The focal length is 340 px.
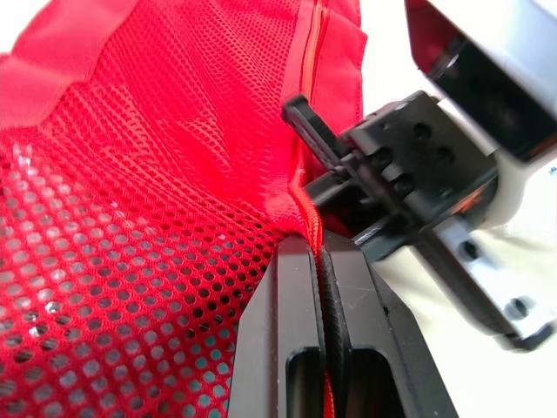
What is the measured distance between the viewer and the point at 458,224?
0.339ft

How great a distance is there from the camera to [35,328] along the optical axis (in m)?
0.078

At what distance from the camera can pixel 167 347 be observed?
0.086m

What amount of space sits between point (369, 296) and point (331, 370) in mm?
15

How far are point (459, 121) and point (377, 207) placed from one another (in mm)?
38

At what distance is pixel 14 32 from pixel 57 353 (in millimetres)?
181

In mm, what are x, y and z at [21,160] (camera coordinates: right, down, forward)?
(-81, -16, 105)

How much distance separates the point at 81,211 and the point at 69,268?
2.0 cm

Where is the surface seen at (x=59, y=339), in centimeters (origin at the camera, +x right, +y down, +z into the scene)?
(-5.2, 3.0, 7.9)

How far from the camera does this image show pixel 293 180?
0.389ft

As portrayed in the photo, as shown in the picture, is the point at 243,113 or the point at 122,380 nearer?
the point at 122,380

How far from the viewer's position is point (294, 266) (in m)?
0.072

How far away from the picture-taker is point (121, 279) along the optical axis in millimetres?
92

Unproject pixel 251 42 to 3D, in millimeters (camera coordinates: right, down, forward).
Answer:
(-15, -88, 177)

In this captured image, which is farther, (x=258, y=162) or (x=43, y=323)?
(x=258, y=162)

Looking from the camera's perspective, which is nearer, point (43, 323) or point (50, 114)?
point (43, 323)

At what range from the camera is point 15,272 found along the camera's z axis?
0.283 feet

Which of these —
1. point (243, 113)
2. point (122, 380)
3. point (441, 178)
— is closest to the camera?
point (122, 380)

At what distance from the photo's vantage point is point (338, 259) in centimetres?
7.4

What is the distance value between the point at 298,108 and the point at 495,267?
0.079 metres

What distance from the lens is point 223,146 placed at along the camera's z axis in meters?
0.137

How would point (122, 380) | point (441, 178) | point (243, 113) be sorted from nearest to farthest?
point (122, 380) → point (441, 178) → point (243, 113)
